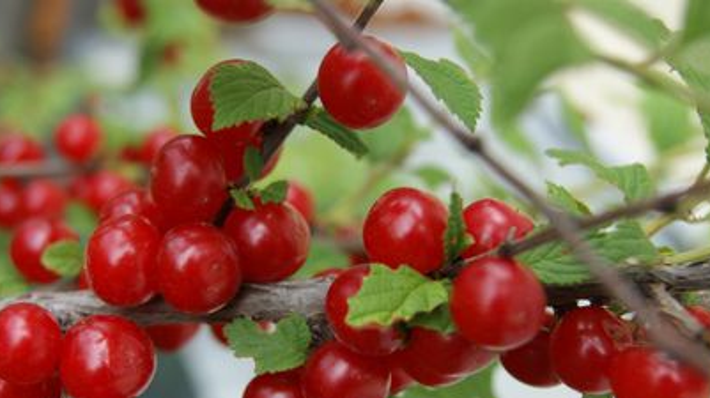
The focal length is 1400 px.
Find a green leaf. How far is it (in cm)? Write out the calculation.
Location: (613, 176)
Opposite edges: (547, 151), (652, 188)
Size in the image = √((652 - 547)² + (188 - 151)²) = 111 px
True size ≈ 1.6 cm
Distance from the camera = focal length × true size / size in the image = 1400 × 1.6 / 111 = 20.2 cm
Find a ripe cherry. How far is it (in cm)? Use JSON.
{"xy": [657, 386], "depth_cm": 17.2}
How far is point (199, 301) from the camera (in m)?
0.203
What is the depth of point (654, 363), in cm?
17.4
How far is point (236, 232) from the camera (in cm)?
21.1
